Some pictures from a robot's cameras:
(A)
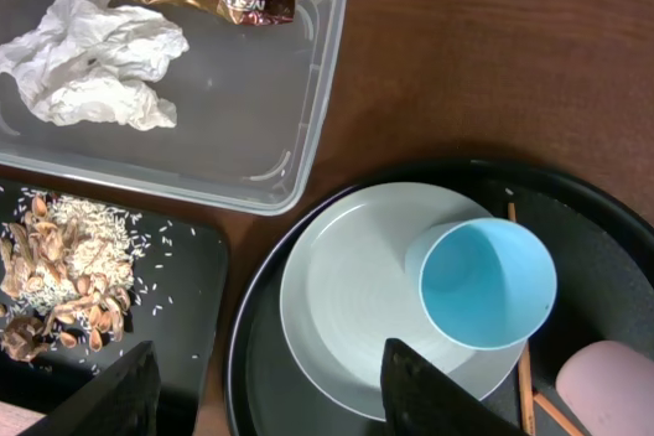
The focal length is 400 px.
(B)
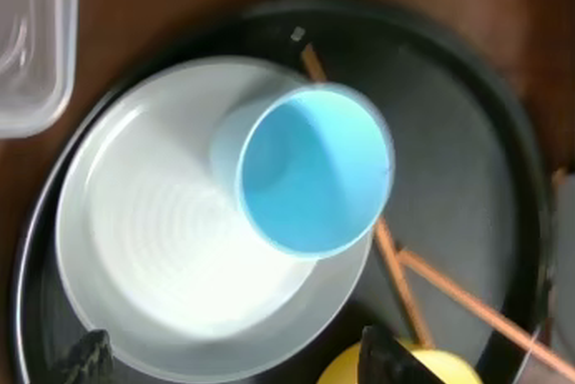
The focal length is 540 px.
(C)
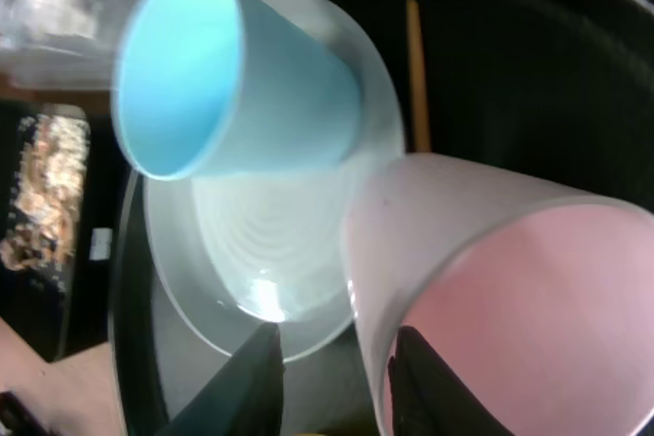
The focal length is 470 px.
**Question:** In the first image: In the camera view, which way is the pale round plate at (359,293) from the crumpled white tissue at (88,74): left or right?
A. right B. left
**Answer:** A. right

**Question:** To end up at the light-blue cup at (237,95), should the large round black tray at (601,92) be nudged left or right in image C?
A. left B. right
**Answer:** A. left

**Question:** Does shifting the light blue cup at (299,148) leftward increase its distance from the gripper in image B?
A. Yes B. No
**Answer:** B. No

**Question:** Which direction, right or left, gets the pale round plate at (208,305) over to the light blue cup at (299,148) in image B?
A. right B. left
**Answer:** A. right

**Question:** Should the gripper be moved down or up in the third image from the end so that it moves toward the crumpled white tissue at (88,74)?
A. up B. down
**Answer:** A. up

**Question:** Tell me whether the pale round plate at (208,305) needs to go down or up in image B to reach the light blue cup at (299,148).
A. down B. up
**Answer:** B. up

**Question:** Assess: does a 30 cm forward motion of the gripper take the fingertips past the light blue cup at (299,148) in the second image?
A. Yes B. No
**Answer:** A. Yes

